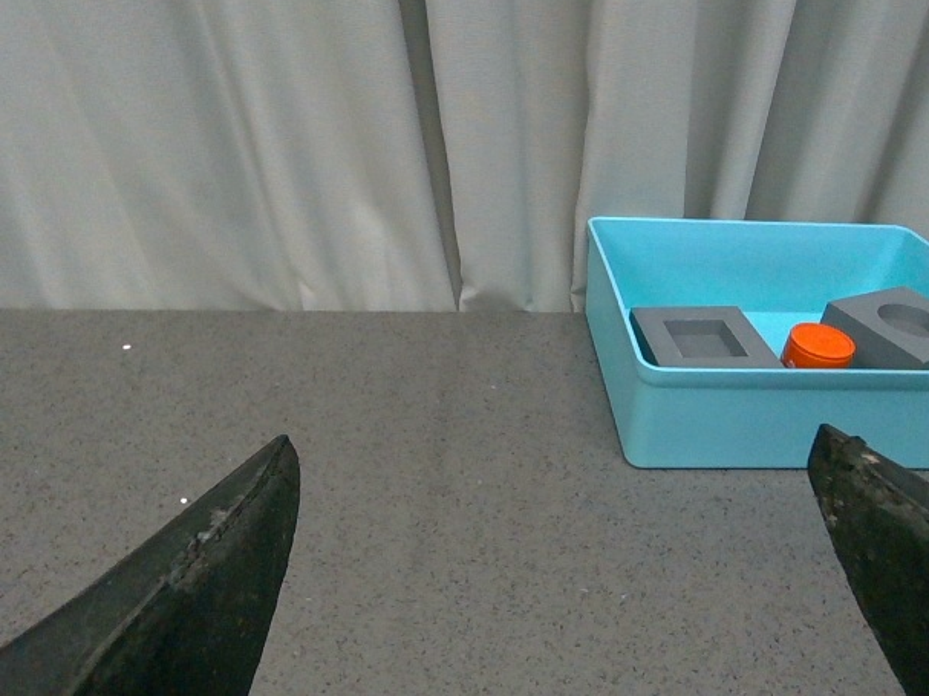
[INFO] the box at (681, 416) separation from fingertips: 0.34m
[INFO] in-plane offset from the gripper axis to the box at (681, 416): right 0.12m, down 0.19m
